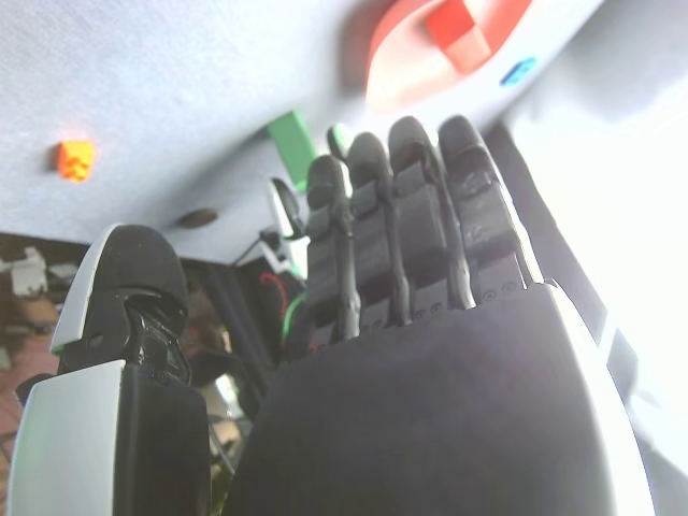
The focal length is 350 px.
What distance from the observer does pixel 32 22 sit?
6.13 inches

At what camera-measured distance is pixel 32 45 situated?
16.6 cm

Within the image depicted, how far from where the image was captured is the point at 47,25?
160mm
